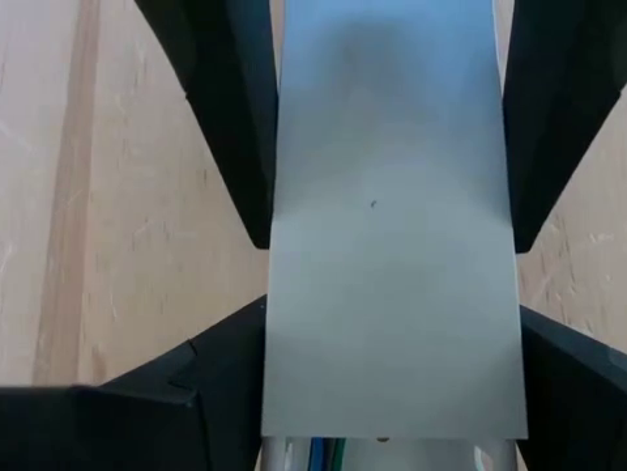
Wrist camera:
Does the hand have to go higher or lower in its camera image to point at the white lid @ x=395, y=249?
up

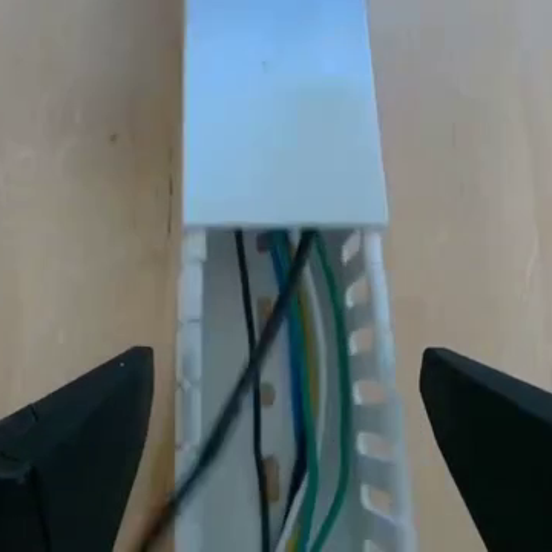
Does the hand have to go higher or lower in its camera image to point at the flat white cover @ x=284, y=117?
up

